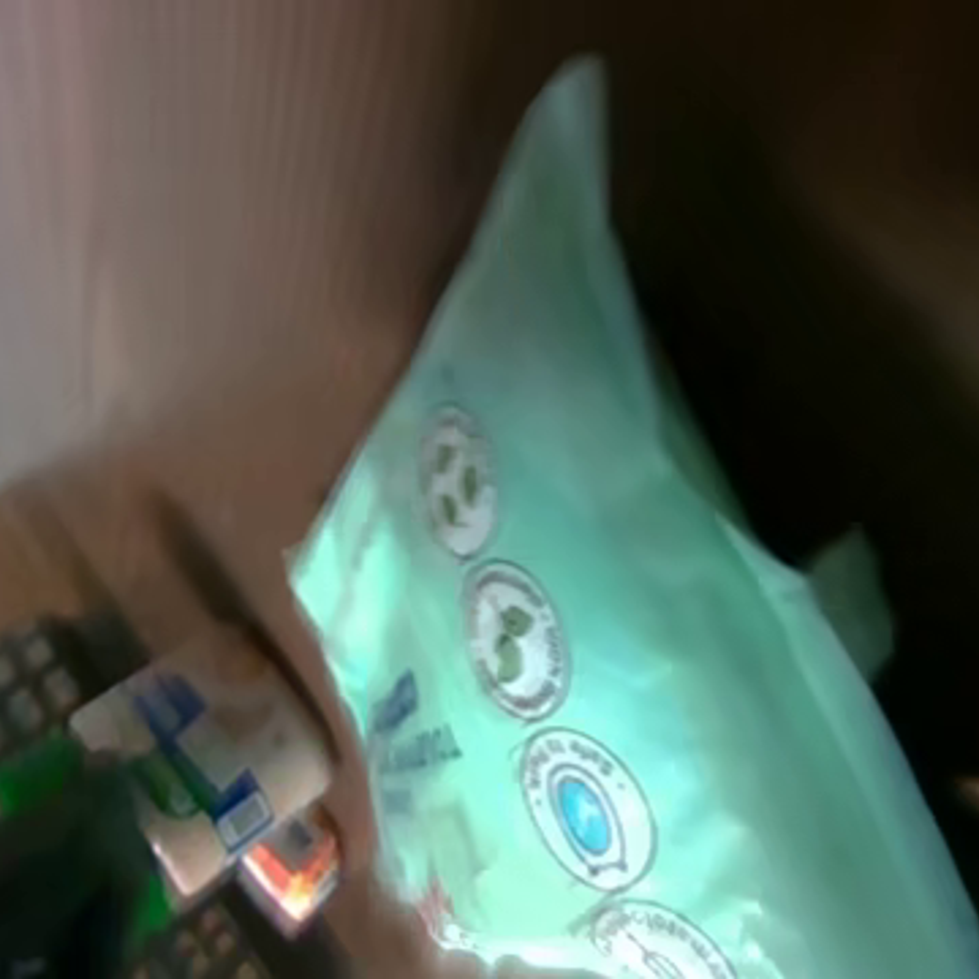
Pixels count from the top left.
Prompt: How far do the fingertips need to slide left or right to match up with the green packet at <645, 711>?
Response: Right: 13 mm

